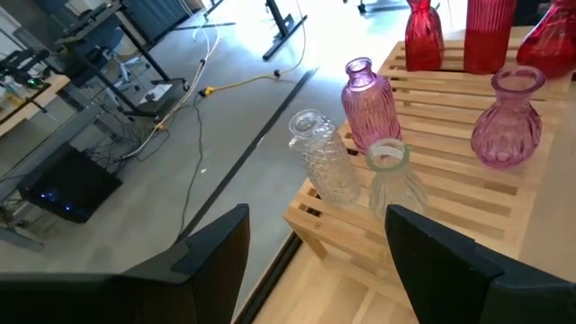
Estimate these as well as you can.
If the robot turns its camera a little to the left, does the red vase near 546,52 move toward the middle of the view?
No
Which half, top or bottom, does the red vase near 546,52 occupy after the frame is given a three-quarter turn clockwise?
Top
